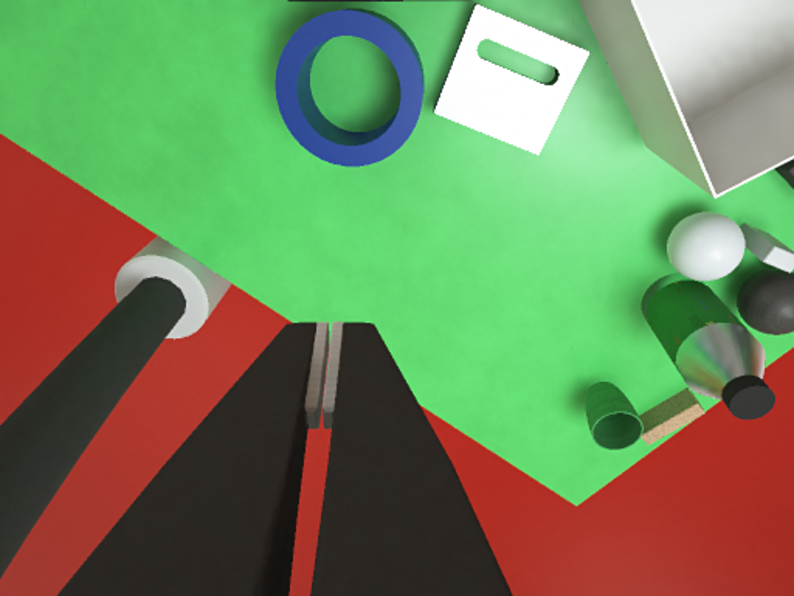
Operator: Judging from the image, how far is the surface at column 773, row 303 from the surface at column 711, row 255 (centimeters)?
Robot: 7.7 centimetres
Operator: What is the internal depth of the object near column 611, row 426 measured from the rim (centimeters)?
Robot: 5.3 centimetres
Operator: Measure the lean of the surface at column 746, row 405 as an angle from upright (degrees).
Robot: 90 deg
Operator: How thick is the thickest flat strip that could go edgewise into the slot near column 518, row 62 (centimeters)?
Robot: 1.5 centimetres
